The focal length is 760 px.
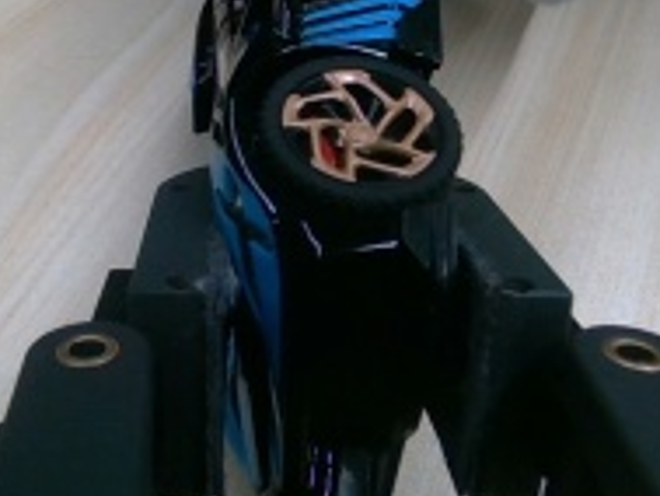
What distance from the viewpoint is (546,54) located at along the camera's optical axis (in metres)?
0.190

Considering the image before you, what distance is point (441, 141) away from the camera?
0.268 feet

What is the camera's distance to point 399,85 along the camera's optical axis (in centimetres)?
8.4

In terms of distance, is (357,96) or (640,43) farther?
(640,43)

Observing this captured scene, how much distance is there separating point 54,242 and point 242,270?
76 mm

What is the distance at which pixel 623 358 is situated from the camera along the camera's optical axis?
0.075m

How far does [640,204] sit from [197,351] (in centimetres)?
12.2

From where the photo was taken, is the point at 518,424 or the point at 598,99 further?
the point at 598,99

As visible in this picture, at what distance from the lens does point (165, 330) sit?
0.240 feet

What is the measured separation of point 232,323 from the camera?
83 millimetres

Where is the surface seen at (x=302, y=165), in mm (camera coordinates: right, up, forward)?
(-3, 8, 77)

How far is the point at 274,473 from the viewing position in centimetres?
8.5

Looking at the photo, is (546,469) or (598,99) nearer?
(546,469)

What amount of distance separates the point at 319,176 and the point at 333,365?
2.0 centimetres

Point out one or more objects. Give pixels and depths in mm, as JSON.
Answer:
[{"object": "shiny black-and-blue toy car", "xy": [330, 89], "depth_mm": 84}]

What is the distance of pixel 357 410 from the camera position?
0.083 meters

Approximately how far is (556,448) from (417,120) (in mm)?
36

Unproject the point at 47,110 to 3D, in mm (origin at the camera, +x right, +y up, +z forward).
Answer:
(-64, 31, 163)
